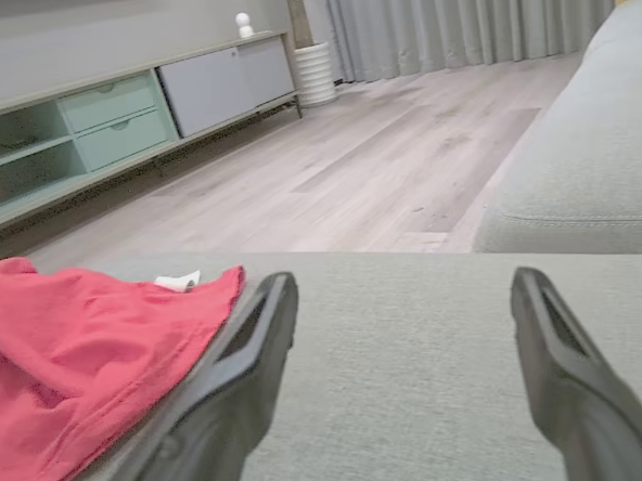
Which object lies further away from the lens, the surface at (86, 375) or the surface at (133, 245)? the surface at (133, 245)
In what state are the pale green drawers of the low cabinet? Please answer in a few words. Fully shut
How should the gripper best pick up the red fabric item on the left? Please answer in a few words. Pinch a raised fold, then lift gently
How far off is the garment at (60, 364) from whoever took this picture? roughly 0.37 m
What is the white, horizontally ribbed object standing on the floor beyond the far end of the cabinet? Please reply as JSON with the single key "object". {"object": "planter"}
